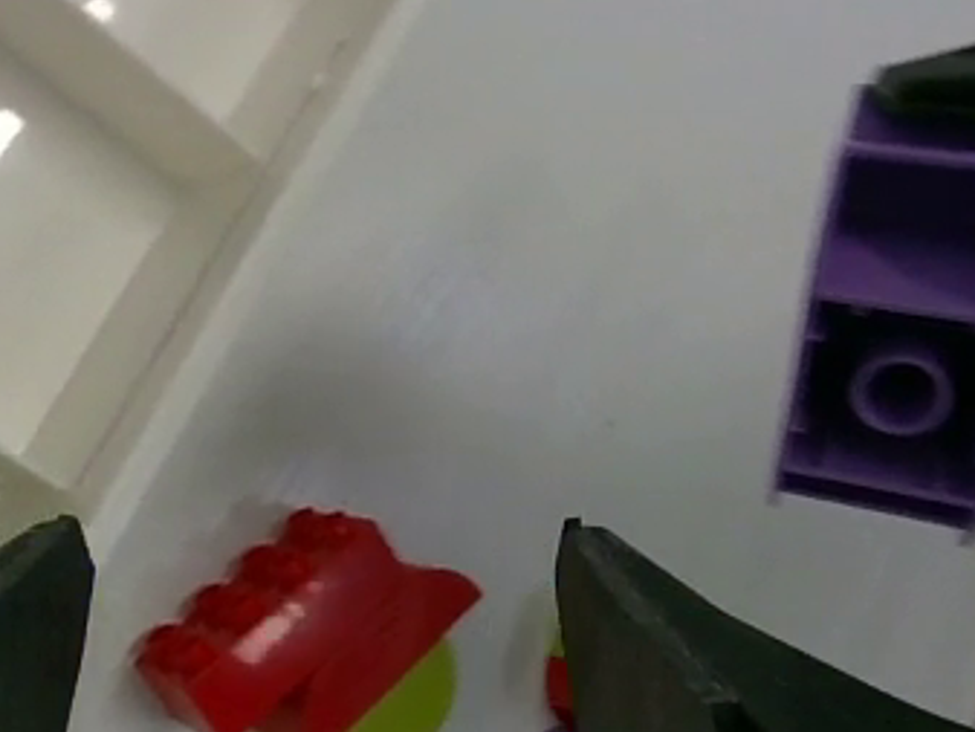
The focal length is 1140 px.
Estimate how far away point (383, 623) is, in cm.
28.5
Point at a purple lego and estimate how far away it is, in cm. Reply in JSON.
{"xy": [941, 232], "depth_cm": 17.0}
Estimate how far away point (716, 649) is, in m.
0.10
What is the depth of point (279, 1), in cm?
30.5
